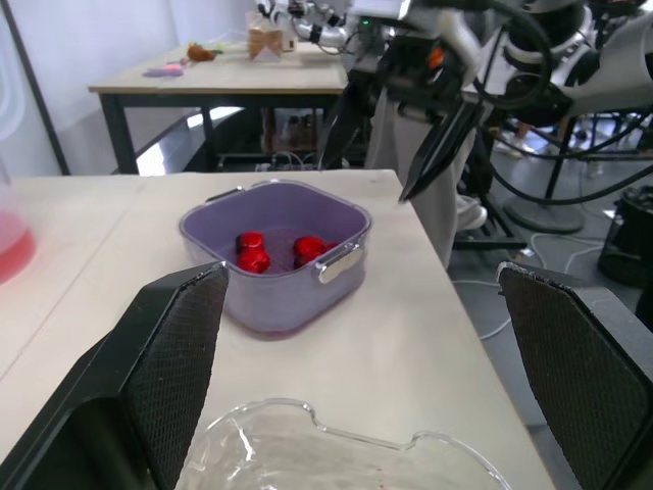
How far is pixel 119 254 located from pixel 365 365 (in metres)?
0.303

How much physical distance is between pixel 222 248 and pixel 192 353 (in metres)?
0.357

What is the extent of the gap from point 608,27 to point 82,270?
53.3 cm

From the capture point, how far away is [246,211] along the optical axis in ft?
1.441

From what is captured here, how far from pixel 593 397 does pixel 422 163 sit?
224mm

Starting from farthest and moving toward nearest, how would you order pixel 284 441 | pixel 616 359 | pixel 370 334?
1. pixel 370 334
2. pixel 284 441
3. pixel 616 359

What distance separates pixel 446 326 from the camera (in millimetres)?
364

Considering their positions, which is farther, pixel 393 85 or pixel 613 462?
pixel 393 85

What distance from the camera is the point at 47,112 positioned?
40.54 inches

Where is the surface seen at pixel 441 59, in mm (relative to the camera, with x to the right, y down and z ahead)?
(75, -122, 262)

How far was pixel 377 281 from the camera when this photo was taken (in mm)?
415

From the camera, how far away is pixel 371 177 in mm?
636

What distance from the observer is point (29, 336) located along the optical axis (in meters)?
0.345

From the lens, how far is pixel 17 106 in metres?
0.411

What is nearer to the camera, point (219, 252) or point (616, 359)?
point (616, 359)

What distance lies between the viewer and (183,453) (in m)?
0.071

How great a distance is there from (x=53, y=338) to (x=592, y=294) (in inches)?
15.70

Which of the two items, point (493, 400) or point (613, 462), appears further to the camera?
point (493, 400)

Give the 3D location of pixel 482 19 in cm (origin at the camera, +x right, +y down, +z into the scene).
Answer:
(10.3, -15.0, 26.5)

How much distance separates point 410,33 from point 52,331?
1.233 ft

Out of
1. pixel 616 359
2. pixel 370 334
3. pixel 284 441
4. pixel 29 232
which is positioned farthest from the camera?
pixel 29 232

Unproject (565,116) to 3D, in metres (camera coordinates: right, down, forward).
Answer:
(0.220, -0.118, 0.365)

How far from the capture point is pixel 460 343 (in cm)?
34.6
